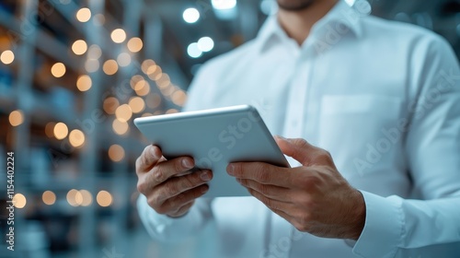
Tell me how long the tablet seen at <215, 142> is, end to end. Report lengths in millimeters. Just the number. 202
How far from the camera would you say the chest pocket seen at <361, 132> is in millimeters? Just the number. 1218
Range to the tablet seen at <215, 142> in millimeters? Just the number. 954
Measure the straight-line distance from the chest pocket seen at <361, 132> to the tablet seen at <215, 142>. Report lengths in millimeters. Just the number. 356
